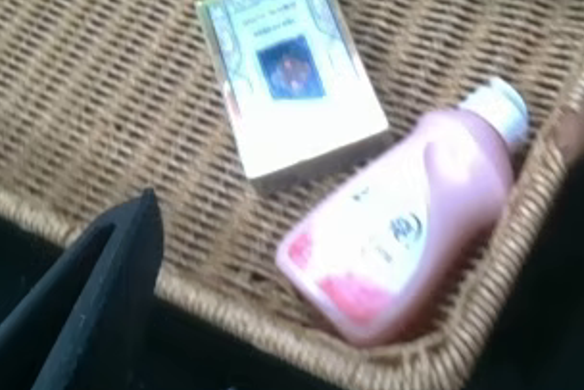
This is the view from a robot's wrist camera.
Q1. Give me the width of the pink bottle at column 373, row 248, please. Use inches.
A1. around 1.7 in

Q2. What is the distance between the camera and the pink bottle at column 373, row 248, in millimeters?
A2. around 214 mm

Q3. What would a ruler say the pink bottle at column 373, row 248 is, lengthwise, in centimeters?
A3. around 10.3 cm

